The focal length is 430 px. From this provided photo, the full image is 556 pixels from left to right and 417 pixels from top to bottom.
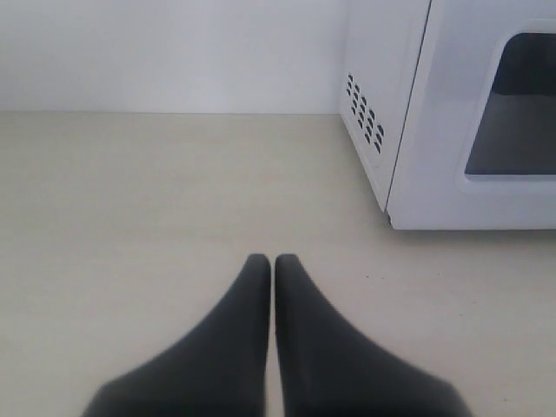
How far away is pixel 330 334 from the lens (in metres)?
0.07

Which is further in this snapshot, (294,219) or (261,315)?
(294,219)

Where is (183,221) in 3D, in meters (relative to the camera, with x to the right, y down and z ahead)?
(-0.097, 0.034, 0.448)

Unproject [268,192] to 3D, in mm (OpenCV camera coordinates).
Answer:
(-10, 4, 497)

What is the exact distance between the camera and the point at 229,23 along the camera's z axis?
1.947 feet

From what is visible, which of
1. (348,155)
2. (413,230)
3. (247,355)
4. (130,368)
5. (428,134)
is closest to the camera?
(247,355)

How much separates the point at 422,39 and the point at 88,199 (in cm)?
37.7

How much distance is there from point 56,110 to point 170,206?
32.7 cm

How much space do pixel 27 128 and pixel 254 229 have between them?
0.41 meters

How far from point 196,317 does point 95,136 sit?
0.37 metres

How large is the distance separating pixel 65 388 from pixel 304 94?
501 millimetres

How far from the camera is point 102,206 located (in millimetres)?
469

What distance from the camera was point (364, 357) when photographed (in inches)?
2.54

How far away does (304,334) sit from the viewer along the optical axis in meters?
0.07

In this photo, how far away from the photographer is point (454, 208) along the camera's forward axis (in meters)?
0.40

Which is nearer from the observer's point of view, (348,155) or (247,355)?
(247,355)

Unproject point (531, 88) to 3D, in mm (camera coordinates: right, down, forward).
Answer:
(201, -80, 341)

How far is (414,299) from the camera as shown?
1.189ft

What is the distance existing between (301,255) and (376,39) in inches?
9.73

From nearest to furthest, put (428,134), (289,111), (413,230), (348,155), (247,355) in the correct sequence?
(247,355)
(428,134)
(413,230)
(348,155)
(289,111)

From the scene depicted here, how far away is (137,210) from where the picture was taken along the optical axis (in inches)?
18.27

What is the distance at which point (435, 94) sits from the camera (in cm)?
33.8

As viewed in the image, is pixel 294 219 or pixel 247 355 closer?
pixel 247 355
